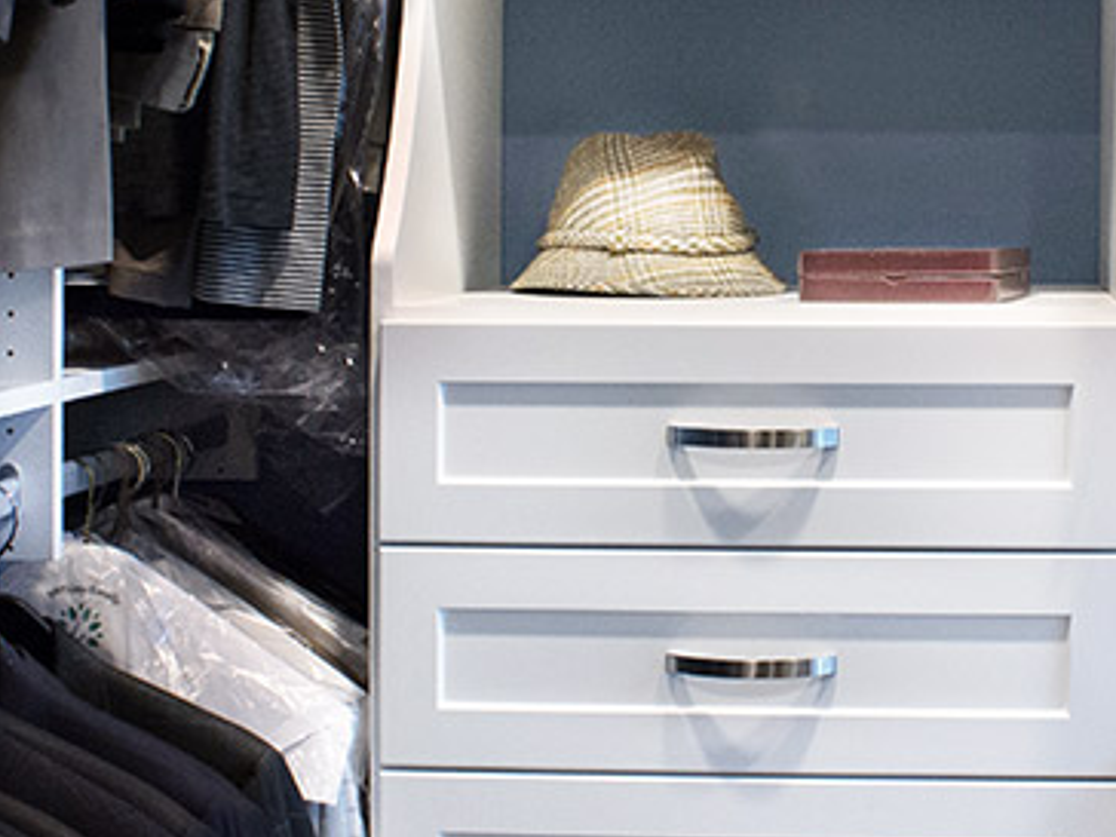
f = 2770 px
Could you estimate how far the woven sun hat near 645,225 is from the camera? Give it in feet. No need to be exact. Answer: 8 ft
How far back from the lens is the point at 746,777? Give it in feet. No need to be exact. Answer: 8 ft
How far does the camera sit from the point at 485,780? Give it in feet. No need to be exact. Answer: 8 ft
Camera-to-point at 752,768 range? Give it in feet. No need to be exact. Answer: 8 ft
